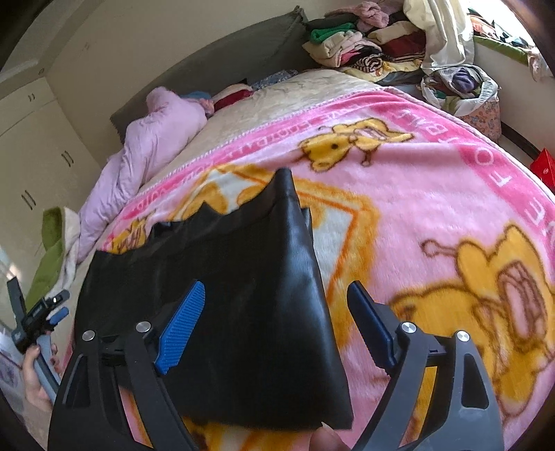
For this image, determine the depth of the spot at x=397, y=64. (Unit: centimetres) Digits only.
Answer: 91.0
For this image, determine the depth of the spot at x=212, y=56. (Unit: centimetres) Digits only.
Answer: 132.3
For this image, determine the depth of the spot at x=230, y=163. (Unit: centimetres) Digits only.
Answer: 47.4
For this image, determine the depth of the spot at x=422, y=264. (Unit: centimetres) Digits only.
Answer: 15.8
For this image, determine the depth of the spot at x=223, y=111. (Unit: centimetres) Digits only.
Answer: 123.9
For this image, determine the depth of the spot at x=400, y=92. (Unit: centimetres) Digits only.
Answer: 43.6
